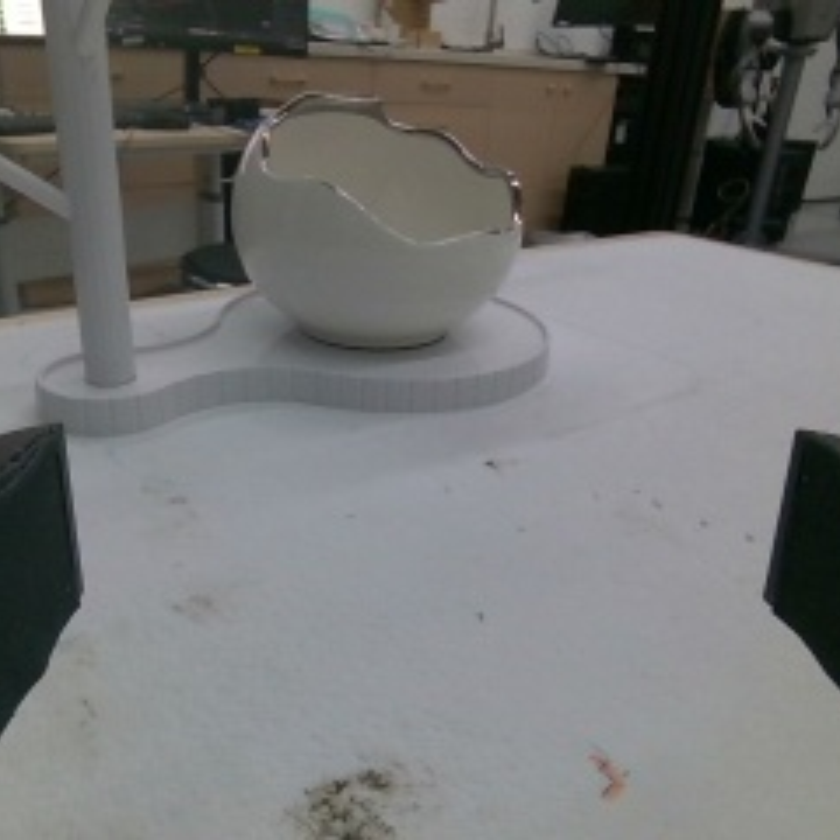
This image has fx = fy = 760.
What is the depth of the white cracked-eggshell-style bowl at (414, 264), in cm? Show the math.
Real size ~ 12.6 cm
Edges: (238, 164), (495, 293)
Size in the image = sqrt((495 - 238)**2 + (293 - 164)**2) = 288 px
Depth = focal length * real size / size in the image = 760 * 12.6 / 288 = 33.2 cm
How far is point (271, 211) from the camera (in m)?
0.316
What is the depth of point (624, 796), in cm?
15.5
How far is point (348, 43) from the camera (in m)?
2.519
